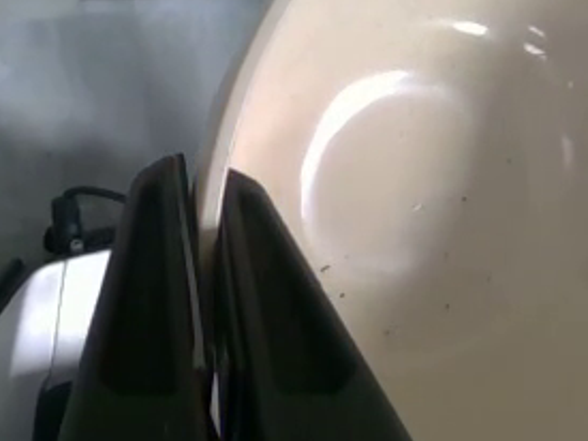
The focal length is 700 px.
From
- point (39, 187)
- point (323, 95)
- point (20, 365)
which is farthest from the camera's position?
point (39, 187)

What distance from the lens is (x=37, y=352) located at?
50.4cm

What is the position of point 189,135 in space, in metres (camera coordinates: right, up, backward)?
(-0.128, 0.102, -0.833)

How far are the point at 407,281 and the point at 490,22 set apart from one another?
6.2 centimetres

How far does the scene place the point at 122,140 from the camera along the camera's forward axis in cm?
78.2

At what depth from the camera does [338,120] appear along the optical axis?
165 mm

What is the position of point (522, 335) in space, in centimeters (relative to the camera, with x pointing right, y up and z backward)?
(5.3, -2.7, -18.0)

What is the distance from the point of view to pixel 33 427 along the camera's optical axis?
0.51m

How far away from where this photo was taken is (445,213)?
0.581 ft

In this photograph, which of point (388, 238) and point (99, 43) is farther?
point (99, 43)

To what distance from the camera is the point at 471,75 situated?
173 mm

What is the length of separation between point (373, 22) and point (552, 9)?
0.04m

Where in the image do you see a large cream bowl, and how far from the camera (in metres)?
(533, 189), 0.181 metres

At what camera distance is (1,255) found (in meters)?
0.71

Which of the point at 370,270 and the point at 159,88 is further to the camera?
the point at 159,88

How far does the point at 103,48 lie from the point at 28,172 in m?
0.17

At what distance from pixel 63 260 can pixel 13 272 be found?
41mm

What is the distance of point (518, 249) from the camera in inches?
7.15
